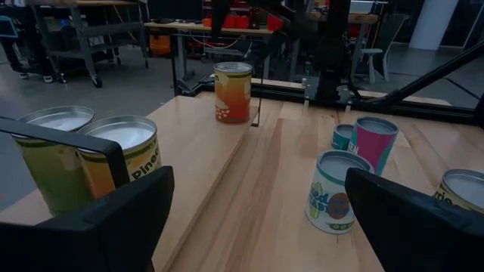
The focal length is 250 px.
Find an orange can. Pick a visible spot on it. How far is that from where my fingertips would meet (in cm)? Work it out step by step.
Where the fingertips would meet: pixel (266, 181), depth ≈ 11.0 cm
Orange can: pixel (232, 92), depth ≈ 43.3 cm
Forward = object depth - fingertip depth = 43.3 - 11.0 = 32.3 cm
Right of the fingertips ≈ -3.0 cm
Down from the fingertips ≈ -10.0 cm
Straight-line distance = √(forward² + right² + down²) = √(32.3² + (-3.0)² + (-10.0)²) = 33.9 cm
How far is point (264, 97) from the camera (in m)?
0.696
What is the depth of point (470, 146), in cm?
49.4
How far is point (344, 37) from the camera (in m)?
0.559
